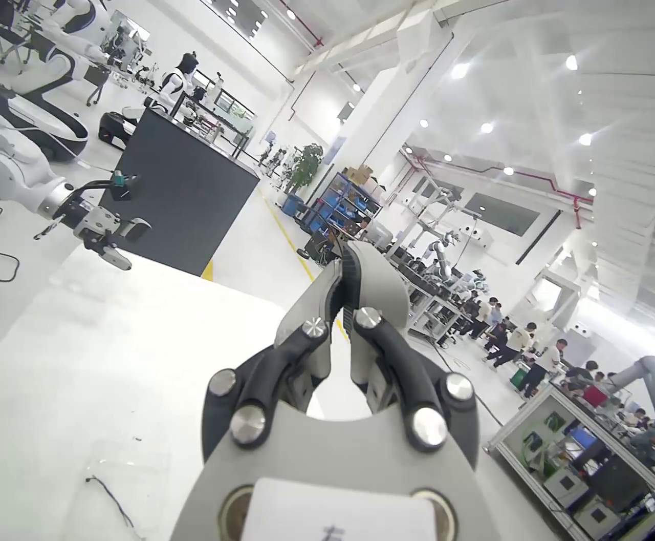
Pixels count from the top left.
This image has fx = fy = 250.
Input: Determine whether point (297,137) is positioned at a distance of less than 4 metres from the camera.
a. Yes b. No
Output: b
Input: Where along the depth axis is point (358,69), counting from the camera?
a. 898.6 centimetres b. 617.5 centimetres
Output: b
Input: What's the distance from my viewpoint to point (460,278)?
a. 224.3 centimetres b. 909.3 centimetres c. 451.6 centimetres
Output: c
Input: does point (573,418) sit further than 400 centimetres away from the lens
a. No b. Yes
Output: a
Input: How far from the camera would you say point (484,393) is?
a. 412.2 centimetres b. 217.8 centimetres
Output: a
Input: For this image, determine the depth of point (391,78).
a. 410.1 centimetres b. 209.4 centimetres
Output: a
